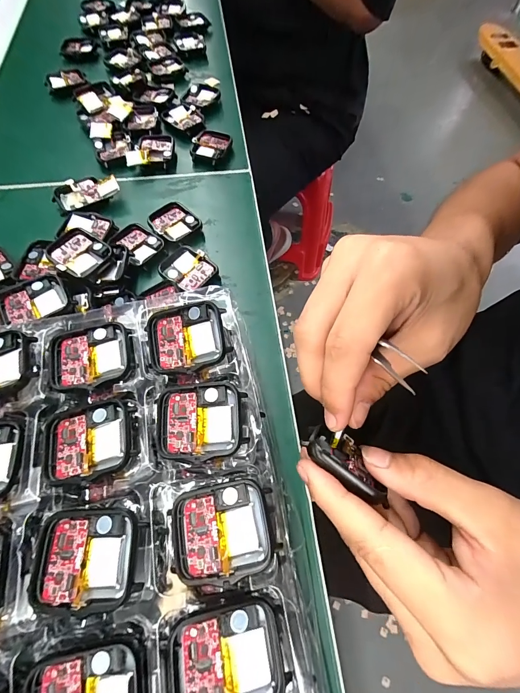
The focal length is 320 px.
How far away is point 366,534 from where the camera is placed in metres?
0.131

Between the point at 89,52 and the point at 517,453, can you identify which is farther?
the point at 89,52

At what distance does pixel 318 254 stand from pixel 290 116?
530 millimetres

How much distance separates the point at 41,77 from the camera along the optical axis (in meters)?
0.389

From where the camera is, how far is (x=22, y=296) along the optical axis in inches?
8.63

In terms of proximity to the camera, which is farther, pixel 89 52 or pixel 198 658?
pixel 89 52

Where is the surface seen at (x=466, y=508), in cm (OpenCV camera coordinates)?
(9.0, 7.0, 13.8)

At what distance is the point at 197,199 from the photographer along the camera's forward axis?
1.022 ft

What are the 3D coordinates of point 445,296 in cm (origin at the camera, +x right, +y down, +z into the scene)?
(9.0, -2.4, 15.5)

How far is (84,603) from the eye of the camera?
0.130 meters

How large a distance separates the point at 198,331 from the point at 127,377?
0.156 feet

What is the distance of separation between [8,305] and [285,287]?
999 millimetres

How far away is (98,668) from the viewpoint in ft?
0.412

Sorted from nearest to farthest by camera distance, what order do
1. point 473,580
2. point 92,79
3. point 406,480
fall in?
point 473,580, point 406,480, point 92,79

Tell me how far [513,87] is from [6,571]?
286.4 centimetres

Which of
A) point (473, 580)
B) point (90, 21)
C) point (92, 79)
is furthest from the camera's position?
point (90, 21)

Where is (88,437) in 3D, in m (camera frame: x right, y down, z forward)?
(-0.089, 0.047, 0.165)

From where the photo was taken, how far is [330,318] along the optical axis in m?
0.154

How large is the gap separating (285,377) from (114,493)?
0.434 feet

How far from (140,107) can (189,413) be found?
0.375 metres

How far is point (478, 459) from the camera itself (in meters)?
0.306

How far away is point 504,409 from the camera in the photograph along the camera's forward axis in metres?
0.306

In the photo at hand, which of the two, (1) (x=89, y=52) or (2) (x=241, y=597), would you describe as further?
(1) (x=89, y=52)
